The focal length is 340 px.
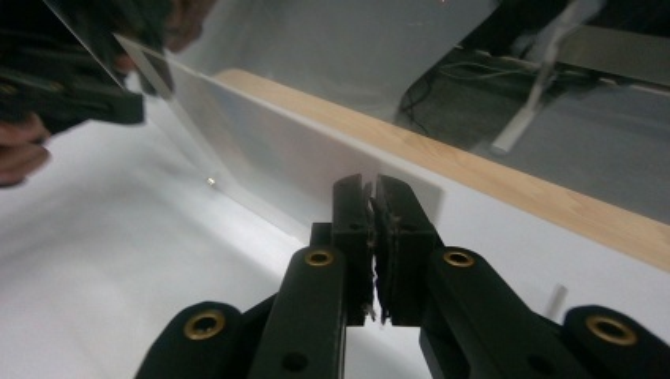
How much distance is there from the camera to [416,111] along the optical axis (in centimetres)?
163.7

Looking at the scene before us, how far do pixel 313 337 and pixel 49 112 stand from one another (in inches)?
10.20

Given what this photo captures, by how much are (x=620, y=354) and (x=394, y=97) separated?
1734 millimetres

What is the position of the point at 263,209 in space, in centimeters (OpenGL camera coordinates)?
(-7.1, -2.0, -34.3)

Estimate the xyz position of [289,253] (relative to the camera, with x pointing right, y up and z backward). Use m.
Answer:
(-0.039, -0.056, -0.301)

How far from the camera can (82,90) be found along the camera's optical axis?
21.9 centimetres

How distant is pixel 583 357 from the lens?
52 millimetres

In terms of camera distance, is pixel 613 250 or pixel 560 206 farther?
pixel 560 206

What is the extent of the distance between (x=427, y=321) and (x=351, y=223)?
0.028 metres

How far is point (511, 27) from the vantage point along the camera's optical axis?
1848 millimetres

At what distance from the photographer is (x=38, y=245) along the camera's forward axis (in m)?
0.320

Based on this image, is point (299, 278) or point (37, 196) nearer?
point (299, 278)

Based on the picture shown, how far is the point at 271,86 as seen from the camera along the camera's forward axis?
0.556 metres

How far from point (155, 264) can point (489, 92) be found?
1797 mm

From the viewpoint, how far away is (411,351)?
0.784 feet

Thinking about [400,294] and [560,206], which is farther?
[560,206]

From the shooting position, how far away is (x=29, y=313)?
0.887 ft

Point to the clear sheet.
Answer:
[271, 158]
